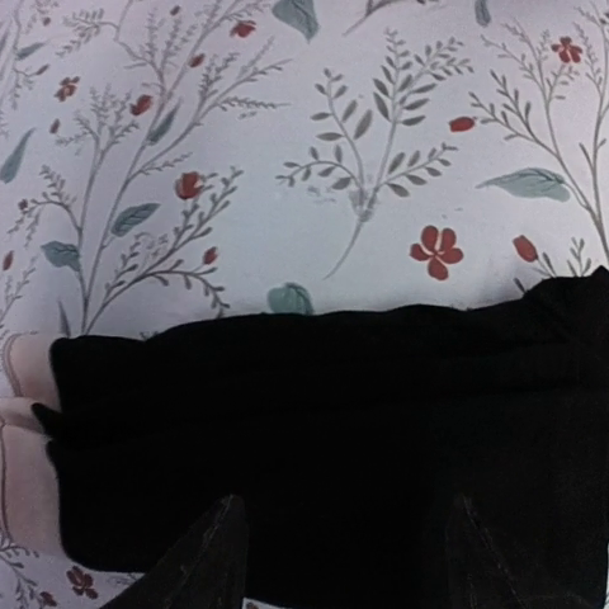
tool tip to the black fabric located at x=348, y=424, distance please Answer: 27mm.
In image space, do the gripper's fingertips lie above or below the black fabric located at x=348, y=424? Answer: Below.
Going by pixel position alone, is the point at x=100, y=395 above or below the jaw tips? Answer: Above.
